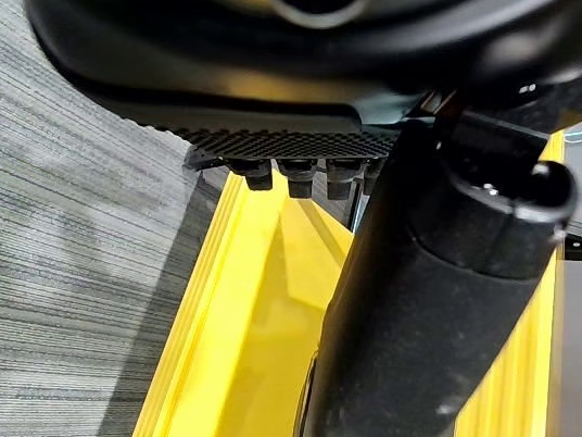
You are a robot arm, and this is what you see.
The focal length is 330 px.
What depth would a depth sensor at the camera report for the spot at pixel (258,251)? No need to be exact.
about 20 in
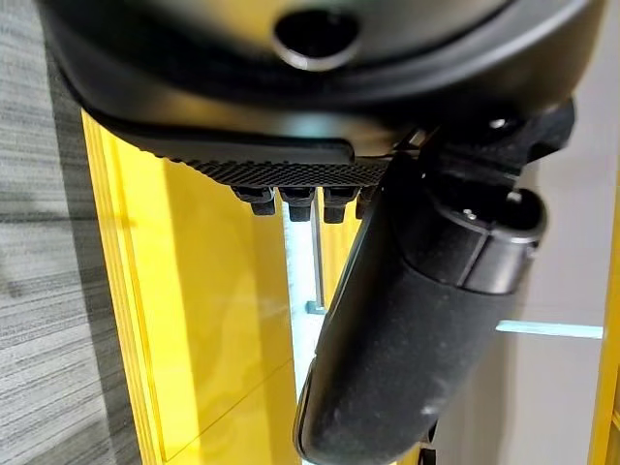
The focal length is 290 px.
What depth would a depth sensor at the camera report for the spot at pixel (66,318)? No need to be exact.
about 21 in
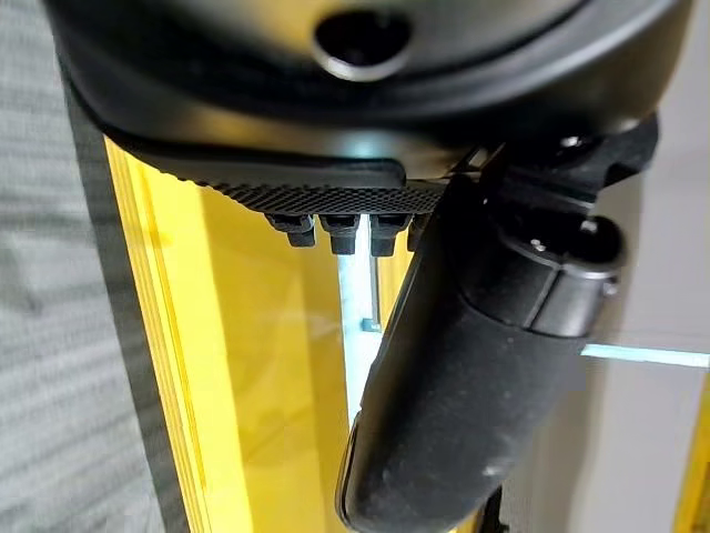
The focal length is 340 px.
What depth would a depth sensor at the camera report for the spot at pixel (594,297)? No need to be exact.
about 2 in
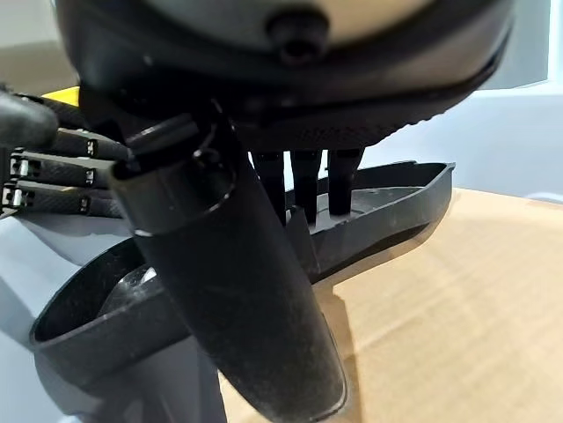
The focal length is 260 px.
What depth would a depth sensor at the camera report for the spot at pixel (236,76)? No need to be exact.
about 2 in
